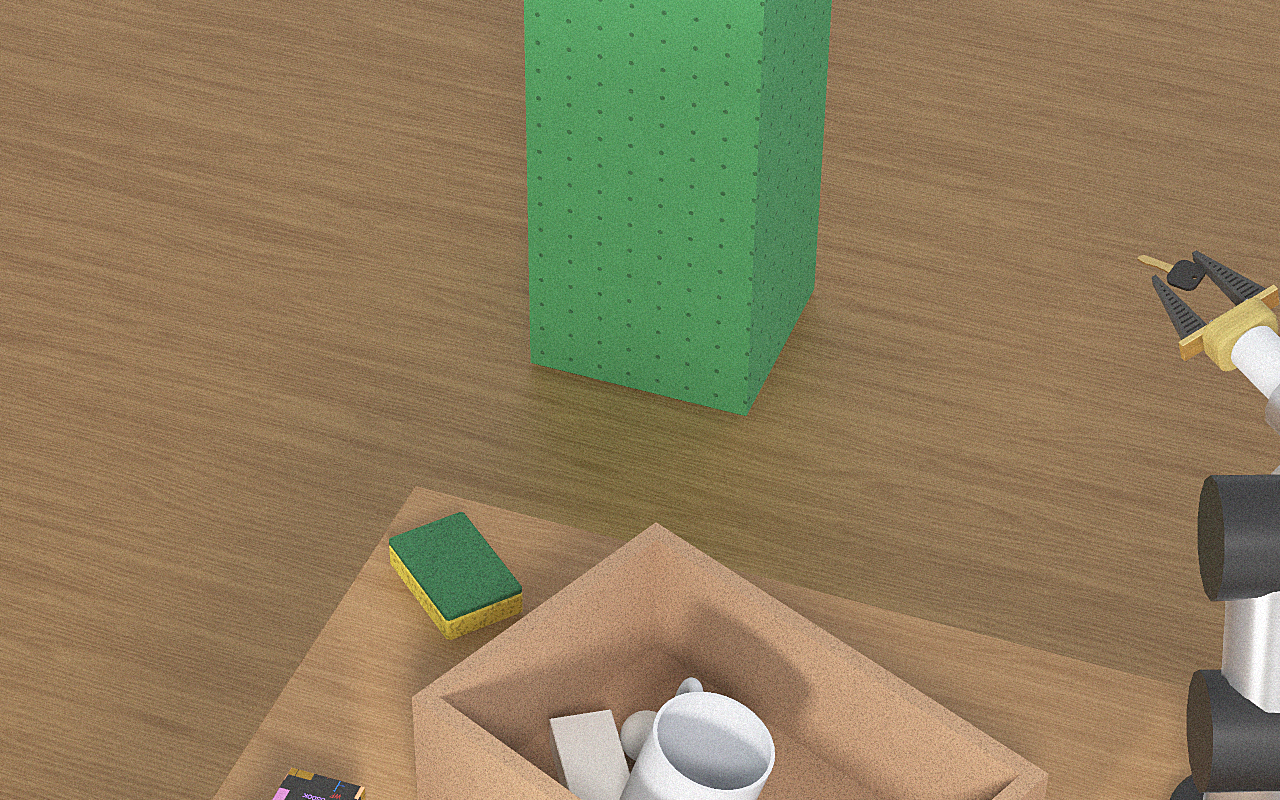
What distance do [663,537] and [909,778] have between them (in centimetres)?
26.6

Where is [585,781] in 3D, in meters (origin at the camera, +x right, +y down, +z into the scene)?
(-0.041, 0.284, 2.184)

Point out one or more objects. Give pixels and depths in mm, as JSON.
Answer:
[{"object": "mug", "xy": [702, 750], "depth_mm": 2175}]

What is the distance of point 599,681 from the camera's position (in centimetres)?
229.6

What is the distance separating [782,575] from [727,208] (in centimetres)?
43.8

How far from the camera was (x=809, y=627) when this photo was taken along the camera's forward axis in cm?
219.0

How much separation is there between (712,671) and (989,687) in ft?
0.72

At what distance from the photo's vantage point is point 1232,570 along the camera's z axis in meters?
2.02

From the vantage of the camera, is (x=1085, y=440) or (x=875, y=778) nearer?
(x=875, y=778)

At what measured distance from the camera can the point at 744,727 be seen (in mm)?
2142

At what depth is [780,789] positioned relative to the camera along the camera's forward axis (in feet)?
7.29

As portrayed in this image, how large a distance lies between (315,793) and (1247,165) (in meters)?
2.34

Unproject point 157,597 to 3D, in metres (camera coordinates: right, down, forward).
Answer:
(-0.561, 0.229, 3.411)

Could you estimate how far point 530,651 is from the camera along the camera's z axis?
2.20 m

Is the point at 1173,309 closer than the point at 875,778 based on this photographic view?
No

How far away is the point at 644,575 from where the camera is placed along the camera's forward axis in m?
2.27

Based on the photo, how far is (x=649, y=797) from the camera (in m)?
2.10

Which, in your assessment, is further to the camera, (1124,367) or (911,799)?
(1124,367)
